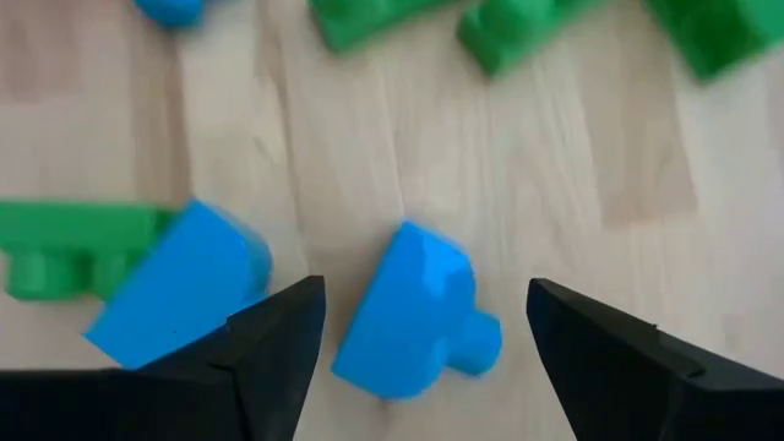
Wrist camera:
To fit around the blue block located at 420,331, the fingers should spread 2.3 inches.
